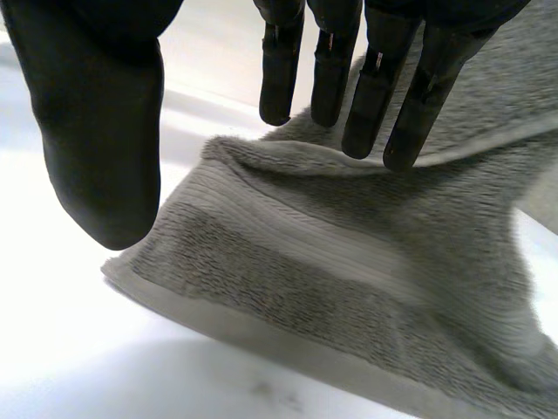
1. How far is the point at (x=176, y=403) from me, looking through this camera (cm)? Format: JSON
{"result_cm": 15.8}
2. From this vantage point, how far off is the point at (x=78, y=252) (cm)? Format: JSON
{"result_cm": 20.3}
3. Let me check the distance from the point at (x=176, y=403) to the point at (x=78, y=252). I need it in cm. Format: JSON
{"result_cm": 10.6}
